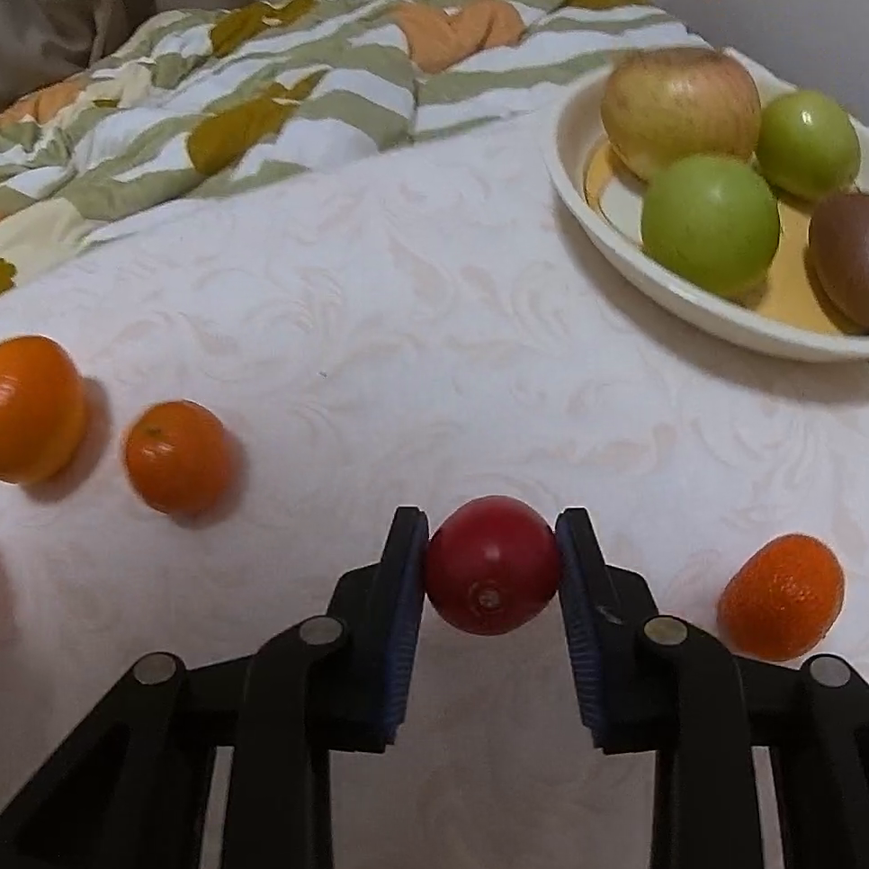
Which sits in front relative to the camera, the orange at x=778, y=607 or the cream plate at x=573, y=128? orange
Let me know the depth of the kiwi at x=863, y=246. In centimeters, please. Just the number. 16.6
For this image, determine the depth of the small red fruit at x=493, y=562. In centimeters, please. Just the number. 10.0
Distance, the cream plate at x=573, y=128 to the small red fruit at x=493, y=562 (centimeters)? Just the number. 20.2
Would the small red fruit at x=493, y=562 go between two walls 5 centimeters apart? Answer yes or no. Yes
